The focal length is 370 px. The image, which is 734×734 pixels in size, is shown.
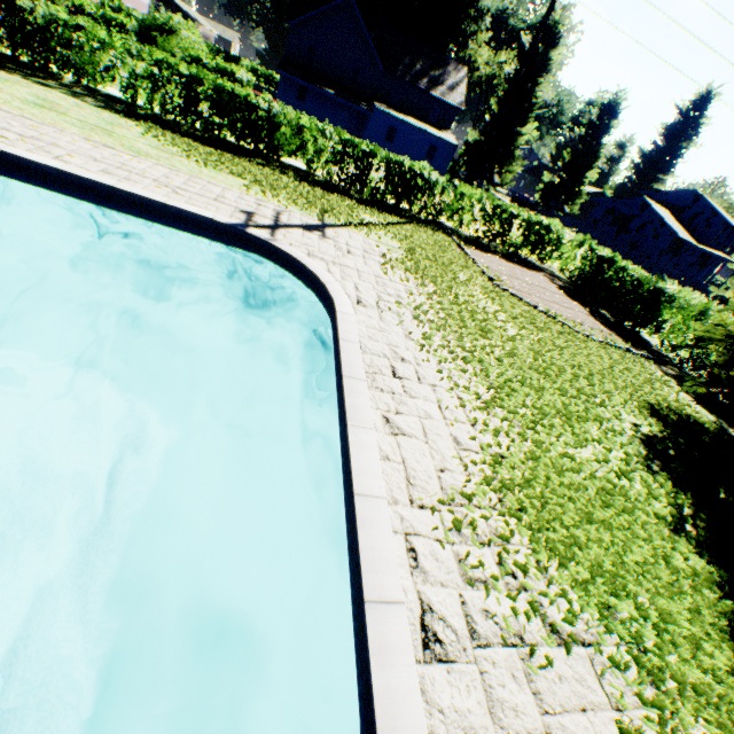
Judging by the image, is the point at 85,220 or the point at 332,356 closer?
the point at 332,356

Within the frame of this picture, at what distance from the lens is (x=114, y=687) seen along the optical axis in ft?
12.0

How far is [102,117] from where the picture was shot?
392 inches

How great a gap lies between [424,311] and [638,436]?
4.29 meters

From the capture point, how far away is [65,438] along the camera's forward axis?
5629mm

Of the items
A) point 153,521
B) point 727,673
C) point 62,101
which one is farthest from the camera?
point 62,101

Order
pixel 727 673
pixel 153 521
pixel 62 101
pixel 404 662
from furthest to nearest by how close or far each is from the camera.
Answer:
pixel 62 101, pixel 153 521, pixel 727 673, pixel 404 662

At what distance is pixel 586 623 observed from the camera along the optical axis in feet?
9.99

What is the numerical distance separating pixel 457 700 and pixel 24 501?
5.55 m

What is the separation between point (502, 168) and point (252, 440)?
40.0m

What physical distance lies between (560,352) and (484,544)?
242 inches

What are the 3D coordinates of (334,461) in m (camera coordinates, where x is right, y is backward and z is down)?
(-0.37, -4.21, 1.08)

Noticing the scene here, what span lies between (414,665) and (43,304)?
30.9 feet

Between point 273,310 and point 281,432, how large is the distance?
101 inches

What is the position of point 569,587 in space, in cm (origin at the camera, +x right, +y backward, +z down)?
(181, -327, 197)

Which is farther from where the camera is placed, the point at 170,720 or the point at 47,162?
the point at 47,162

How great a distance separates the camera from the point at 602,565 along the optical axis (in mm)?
3617

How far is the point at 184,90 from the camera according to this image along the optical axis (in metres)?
11.7

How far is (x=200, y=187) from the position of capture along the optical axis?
8281 mm

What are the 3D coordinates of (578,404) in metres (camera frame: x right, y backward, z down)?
(3.68, -6.38, 0.65)

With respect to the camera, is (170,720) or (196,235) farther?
(196,235)

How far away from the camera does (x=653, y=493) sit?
489cm

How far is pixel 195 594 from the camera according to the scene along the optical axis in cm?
455
